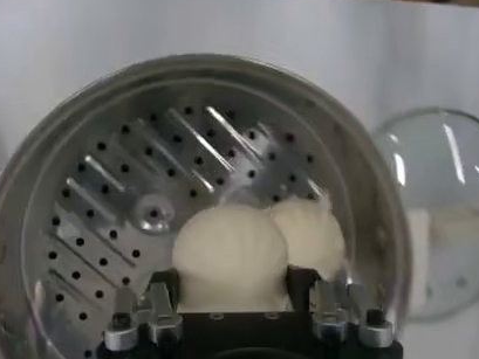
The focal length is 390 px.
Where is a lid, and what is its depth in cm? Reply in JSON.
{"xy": [450, 159], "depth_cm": 52.1}
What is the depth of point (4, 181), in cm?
23.0
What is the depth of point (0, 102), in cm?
42.5
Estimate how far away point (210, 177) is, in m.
0.321
